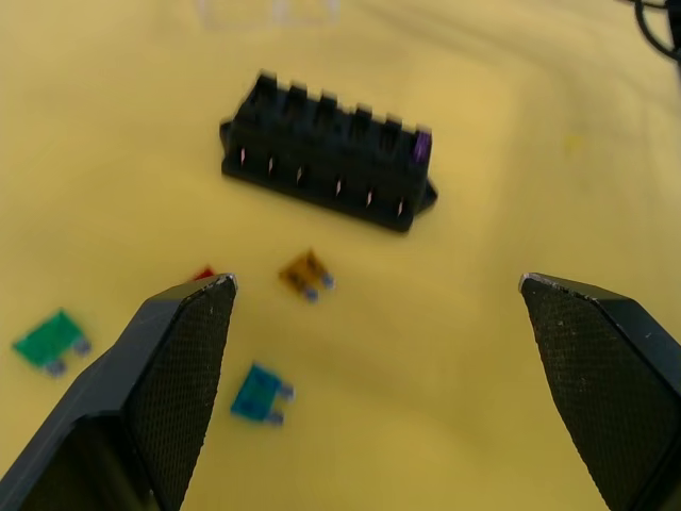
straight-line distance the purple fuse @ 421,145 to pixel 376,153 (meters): 0.023
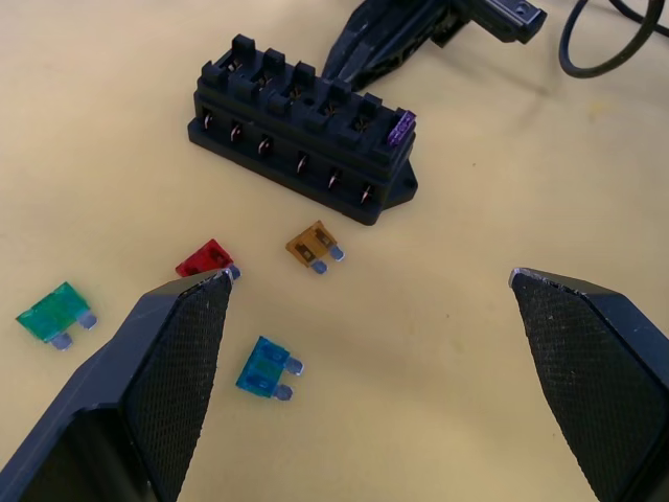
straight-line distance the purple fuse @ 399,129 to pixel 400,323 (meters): 0.080
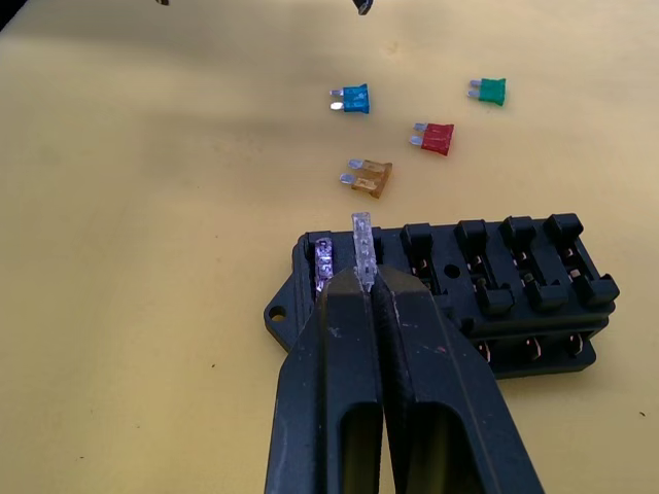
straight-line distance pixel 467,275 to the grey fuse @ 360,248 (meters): 0.039
